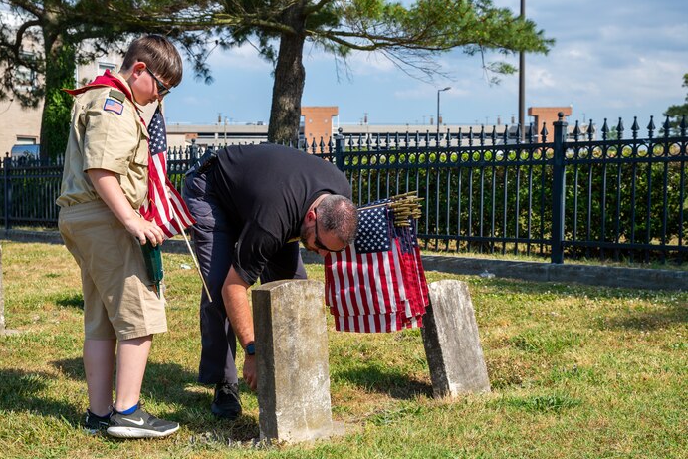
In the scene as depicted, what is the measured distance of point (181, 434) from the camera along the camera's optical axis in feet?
12.7

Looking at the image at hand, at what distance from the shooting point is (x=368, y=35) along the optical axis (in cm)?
1291

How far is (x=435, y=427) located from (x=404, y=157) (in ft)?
23.4

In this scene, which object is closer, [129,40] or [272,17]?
[272,17]

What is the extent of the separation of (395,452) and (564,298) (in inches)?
166

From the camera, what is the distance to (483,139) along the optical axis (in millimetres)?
9838

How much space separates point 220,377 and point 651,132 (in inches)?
236

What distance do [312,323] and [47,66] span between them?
52.6 ft

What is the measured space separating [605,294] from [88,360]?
210 inches

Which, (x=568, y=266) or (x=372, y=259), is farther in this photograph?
(x=568, y=266)

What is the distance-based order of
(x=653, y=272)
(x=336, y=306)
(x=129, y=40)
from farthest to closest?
(x=129, y=40)
(x=653, y=272)
(x=336, y=306)

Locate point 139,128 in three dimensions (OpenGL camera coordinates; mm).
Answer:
(-950, 468, -3602)

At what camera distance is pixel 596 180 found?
10.1m

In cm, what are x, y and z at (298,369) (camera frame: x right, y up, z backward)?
(-21, -66, -363)

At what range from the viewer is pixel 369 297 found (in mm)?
4231

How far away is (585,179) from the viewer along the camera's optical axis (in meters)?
10.2

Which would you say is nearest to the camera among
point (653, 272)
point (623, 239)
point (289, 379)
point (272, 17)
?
point (289, 379)

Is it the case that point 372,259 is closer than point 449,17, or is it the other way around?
point 372,259

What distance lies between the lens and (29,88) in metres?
21.1

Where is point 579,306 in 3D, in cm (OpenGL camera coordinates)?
(207, -67, -679)

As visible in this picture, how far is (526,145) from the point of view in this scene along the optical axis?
366 inches

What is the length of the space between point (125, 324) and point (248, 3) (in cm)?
1012

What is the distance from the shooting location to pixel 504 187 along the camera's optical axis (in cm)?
983
